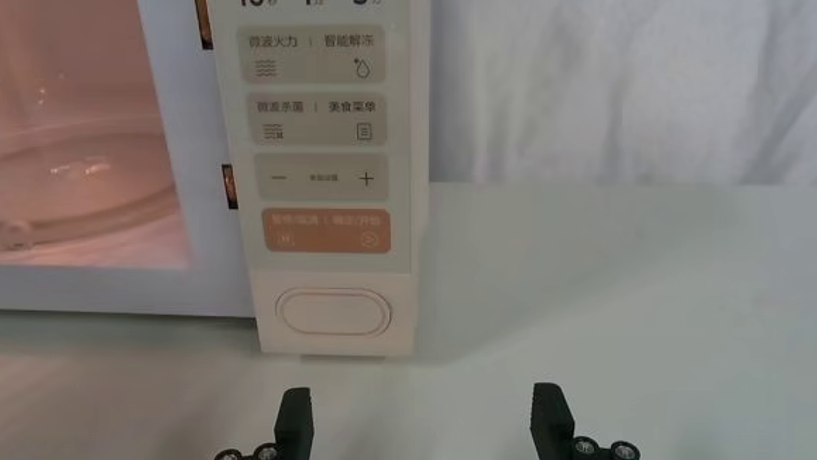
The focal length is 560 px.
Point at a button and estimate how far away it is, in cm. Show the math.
Position in the image: (313, 312)
Endpoints: (278, 312), (390, 312)
Apparent size = 390 - 278 = 112 px
True size ~ 5.6 cm
Distance from the camera = focal length * true size / apparent size = 560 * 5.6 / 112 = 28.0 cm
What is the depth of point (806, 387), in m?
0.286
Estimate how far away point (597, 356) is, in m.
0.308
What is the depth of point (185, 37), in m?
0.220
